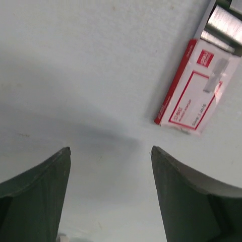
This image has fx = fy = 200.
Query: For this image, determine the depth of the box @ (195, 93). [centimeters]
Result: 15.1 centimeters
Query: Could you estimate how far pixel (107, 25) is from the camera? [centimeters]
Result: 13.5 centimeters
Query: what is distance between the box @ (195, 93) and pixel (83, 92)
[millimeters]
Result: 85 millimeters
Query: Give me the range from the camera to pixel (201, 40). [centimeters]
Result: 13.9 centimeters
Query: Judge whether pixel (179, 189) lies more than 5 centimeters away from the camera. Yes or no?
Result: Yes
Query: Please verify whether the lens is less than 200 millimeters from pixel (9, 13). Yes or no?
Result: Yes
